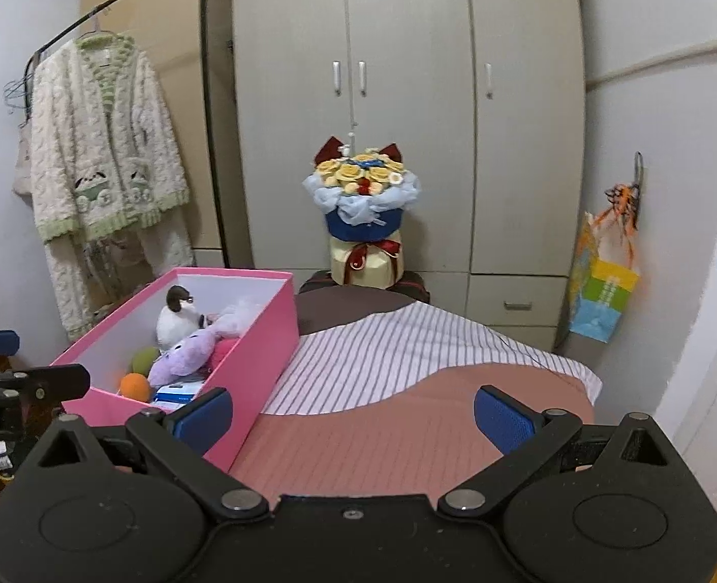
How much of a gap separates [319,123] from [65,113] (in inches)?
29.65

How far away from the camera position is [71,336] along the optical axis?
92.9cm

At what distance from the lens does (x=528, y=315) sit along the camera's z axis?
47.04 inches

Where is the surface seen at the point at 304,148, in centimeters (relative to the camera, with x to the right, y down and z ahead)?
(-15.9, -42.5, 105.8)

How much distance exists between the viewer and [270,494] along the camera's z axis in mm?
315

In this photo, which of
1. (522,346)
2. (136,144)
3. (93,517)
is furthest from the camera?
(136,144)

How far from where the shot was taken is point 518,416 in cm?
9.6

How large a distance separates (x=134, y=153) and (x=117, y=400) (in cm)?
104.8

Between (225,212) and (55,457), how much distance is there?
1.366m

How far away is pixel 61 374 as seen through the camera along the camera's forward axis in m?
0.145

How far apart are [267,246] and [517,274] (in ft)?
2.662

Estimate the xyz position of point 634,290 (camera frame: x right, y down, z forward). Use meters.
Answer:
(0.613, -0.008, 0.679)

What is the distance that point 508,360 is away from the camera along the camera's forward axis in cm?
50.4

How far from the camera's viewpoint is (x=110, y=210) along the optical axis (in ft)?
3.036

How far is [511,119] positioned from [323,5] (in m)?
0.631

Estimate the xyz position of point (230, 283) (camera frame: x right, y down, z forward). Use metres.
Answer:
(-0.187, -0.012, 0.534)

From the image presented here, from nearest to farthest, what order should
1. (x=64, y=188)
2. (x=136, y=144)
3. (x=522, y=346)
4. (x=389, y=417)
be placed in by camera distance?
1. (x=389, y=417)
2. (x=522, y=346)
3. (x=64, y=188)
4. (x=136, y=144)

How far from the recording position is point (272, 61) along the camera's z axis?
95.2 centimetres

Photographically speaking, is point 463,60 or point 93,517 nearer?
point 93,517

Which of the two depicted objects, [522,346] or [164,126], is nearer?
[522,346]

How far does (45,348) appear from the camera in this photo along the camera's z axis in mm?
1253

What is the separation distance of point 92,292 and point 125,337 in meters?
1.229

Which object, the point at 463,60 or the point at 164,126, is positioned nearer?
the point at 463,60
